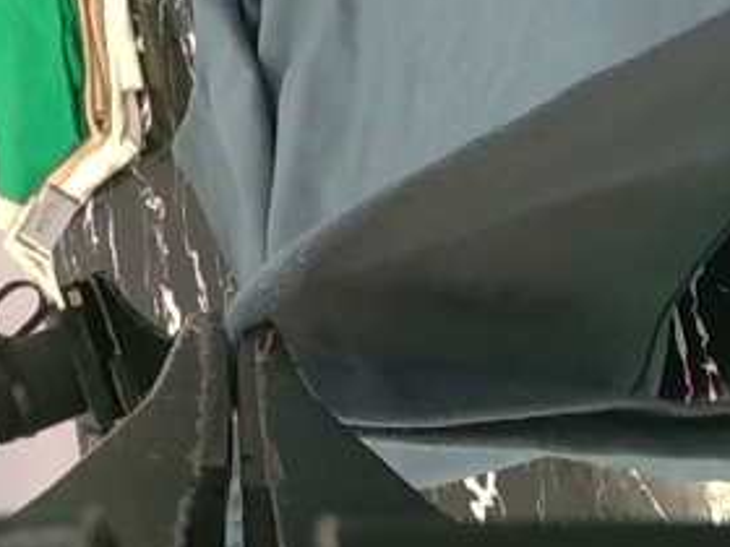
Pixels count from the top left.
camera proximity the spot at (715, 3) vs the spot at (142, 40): The spot at (715, 3)
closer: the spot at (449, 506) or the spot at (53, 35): The spot at (449, 506)
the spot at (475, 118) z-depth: 47 centimeters
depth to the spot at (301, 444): 10 centimeters
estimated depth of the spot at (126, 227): 80 centimeters
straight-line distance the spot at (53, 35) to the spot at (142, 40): 8 centimeters
